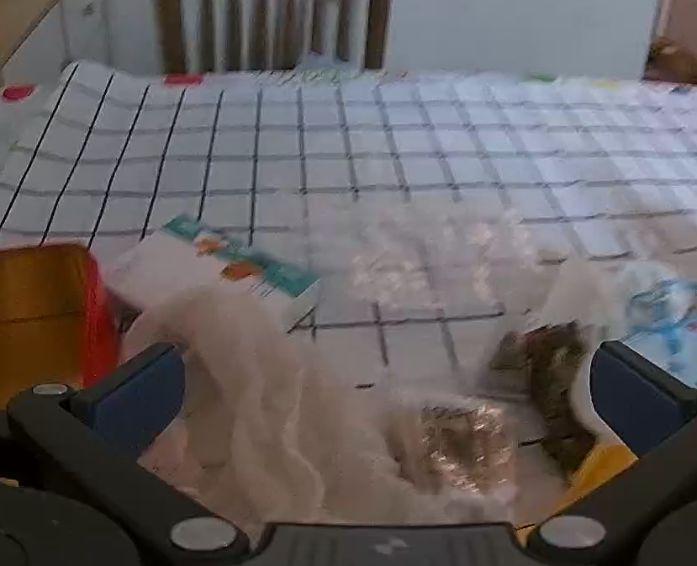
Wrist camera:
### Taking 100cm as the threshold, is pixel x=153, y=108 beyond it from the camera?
No

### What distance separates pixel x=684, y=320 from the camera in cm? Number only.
35.1

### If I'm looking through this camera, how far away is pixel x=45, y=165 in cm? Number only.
47.1

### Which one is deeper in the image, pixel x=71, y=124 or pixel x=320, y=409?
pixel x=71, y=124

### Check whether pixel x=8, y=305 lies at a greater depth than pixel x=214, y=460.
Yes

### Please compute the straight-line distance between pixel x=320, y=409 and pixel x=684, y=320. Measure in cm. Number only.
23.0

